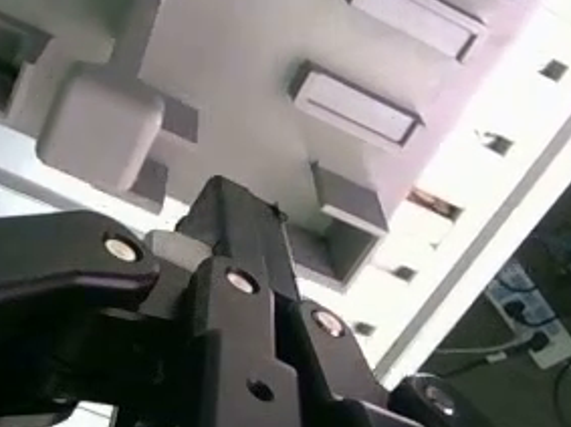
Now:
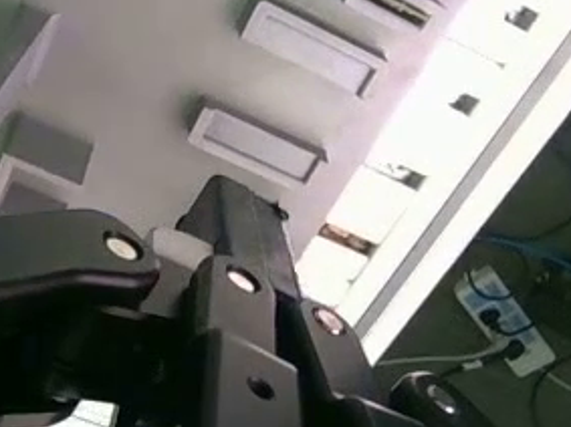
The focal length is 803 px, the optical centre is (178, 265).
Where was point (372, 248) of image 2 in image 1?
[456, 213]
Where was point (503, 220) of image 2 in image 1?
hidden
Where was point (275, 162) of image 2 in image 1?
[374, 125]
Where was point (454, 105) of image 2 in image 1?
[544, 72]
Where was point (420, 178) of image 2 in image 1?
[507, 144]
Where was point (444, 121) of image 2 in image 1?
[534, 87]
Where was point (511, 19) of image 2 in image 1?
out of view
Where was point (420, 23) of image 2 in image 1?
out of view
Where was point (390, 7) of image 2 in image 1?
out of view
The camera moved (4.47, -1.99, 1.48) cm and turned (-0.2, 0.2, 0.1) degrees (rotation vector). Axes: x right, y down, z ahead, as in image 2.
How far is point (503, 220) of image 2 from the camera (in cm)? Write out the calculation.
Match in image 1: hidden, so can't triangulate
Depth: about 127.9 cm
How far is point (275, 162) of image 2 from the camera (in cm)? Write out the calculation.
Match in image 1: (374, 125)
Lens distortion: small
Without the rotation = (374, 125) rotated by (0.2, -0.2, -0.1) degrees = (371, 122)
Shift in x = 371 - 275 = 96 px
Pixels from centre = 371 - 178 = 193 px
Depth = (focal length * move right - pixels from centre * move ahead) / shift = (803 * 4.47 - 193 * 1.48) / 96 = (3589.41 - 285.64) / 96 = 3303.77 / 96 = 34.4 cm
